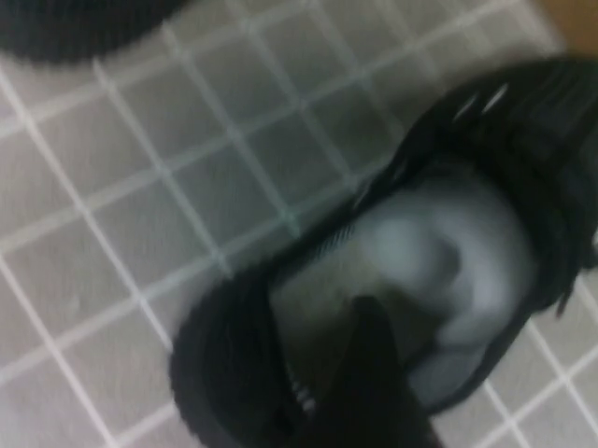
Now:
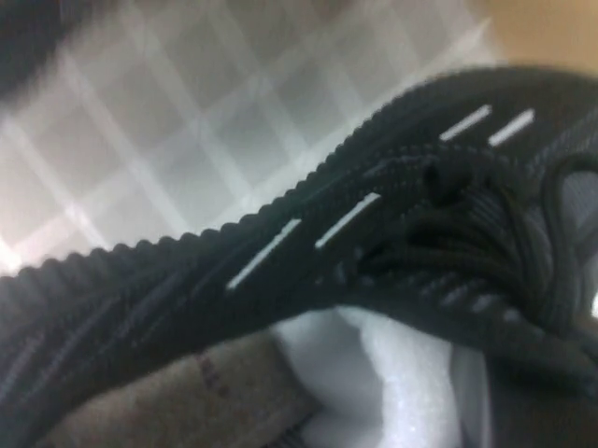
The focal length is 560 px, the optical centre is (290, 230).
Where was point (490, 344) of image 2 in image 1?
on the gripper
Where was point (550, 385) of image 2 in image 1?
on the gripper
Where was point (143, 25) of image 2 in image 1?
out of view
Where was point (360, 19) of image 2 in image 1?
out of view
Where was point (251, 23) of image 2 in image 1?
out of view
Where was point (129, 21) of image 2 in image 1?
out of view
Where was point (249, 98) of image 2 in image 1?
[350, 50]
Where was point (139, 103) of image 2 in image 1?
[237, 40]
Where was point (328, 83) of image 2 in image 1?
[432, 45]
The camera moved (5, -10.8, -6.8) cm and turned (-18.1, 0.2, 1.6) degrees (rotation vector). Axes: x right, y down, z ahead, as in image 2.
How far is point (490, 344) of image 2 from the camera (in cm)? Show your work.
Same point in image 1: it moves with the camera, so can't triangulate
Depth ≈ 9.4 cm
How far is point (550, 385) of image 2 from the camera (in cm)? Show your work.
Same point in image 1: it moves with the camera, so can't triangulate
Depth ≈ 8.2 cm
